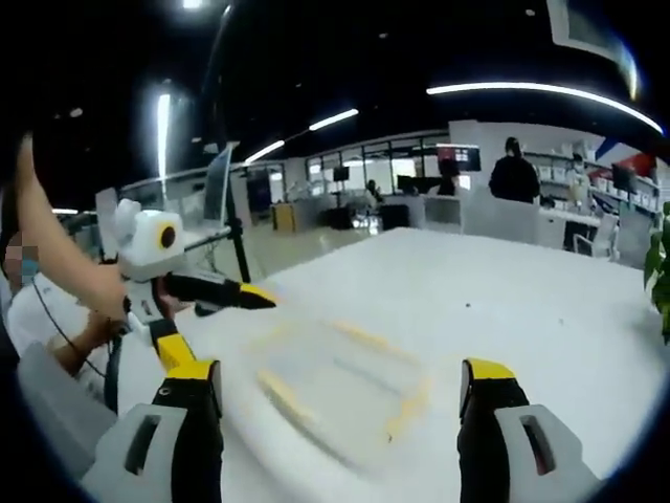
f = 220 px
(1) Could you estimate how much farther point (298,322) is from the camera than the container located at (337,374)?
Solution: Approximately 130 millimeters
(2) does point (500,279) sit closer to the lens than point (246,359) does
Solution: No
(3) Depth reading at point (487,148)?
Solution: Approximately 3734 millimeters
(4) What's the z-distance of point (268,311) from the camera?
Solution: Approximately 439 millimeters
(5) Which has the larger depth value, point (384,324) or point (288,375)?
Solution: Point (384,324)
